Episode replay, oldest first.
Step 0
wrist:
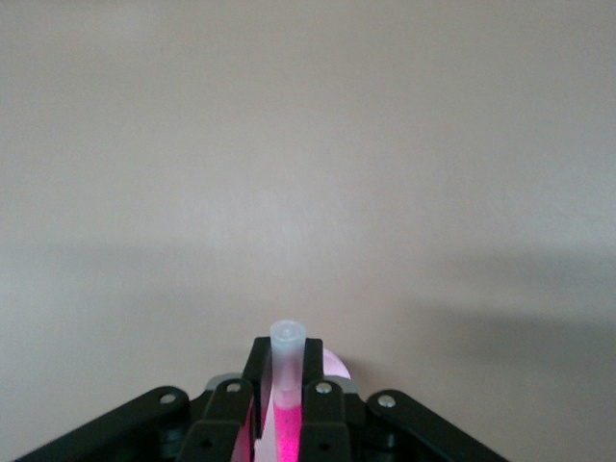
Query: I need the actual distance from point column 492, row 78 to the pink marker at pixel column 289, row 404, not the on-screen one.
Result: 32.8 cm.
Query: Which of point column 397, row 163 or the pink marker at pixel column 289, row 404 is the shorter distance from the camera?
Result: The pink marker at pixel column 289, row 404.
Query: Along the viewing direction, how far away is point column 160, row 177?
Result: 42.3 cm.
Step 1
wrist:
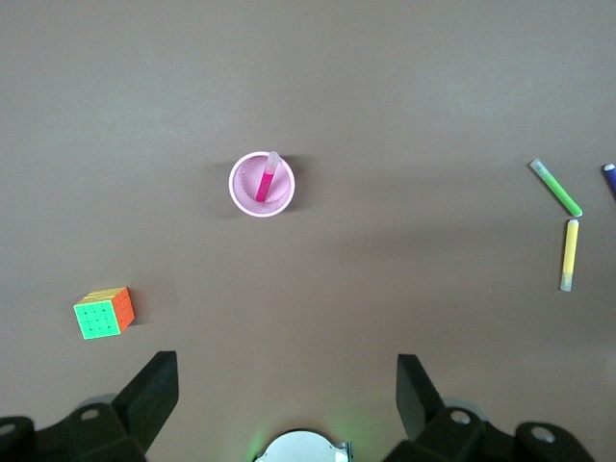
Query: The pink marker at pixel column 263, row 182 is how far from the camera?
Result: 56.2 cm.
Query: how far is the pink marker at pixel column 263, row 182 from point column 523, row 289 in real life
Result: 50.4 cm.
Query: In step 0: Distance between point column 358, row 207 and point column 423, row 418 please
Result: 27.5 cm.
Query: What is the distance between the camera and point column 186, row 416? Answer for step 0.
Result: 11.0 cm.
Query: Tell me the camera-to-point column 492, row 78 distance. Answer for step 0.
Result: 33.7 cm.
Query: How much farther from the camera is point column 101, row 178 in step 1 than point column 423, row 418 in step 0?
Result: 49.1 cm.
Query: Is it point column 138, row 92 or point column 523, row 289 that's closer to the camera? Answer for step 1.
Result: Point column 138, row 92.
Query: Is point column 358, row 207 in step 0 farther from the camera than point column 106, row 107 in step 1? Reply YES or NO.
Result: NO.
